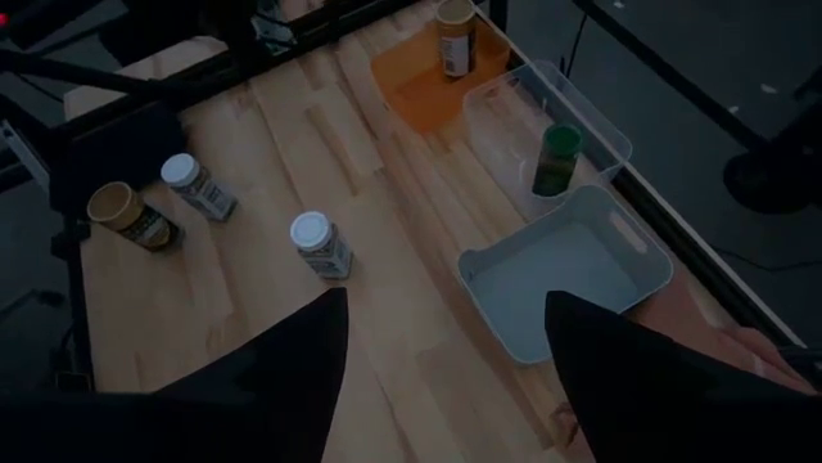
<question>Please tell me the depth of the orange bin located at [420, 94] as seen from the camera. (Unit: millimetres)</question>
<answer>around 677 millimetres</answer>
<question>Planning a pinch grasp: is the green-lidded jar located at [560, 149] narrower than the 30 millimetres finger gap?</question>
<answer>no</answer>
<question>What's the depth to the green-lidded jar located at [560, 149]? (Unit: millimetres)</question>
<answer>around 471 millimetres</answer>
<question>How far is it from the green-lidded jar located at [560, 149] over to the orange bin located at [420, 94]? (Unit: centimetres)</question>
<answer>around 28.9 centimetres</answer>
